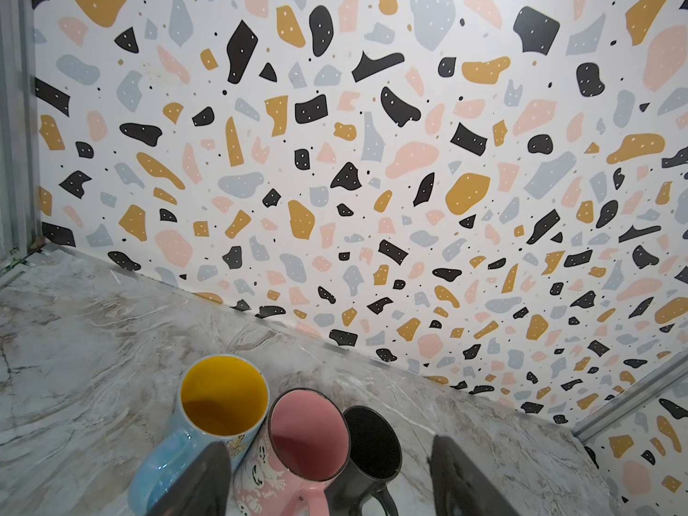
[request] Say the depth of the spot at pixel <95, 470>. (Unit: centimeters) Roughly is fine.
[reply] 28
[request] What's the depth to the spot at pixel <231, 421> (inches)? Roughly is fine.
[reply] 13
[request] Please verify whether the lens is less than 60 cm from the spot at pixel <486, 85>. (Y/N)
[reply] Y
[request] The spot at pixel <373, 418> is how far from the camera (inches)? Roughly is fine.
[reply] 15
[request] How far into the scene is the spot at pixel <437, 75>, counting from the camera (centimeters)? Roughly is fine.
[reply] 41
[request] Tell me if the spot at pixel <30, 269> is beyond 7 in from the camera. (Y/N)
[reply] Y
